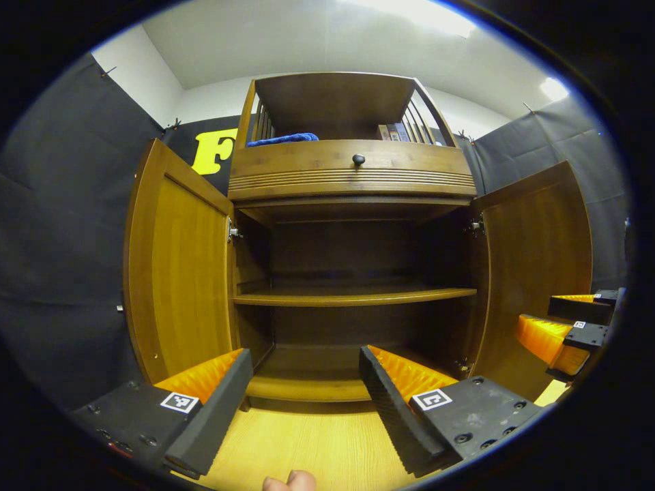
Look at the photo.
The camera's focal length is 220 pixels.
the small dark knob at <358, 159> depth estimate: 0.420 m
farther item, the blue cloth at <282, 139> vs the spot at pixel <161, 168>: The blue cloth at <282, 139>
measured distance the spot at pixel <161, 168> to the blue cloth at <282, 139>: 0.393 m
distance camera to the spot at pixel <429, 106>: 0.498 m
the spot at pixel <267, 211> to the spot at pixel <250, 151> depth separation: 0.113 m
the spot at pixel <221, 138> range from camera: 0.921 m
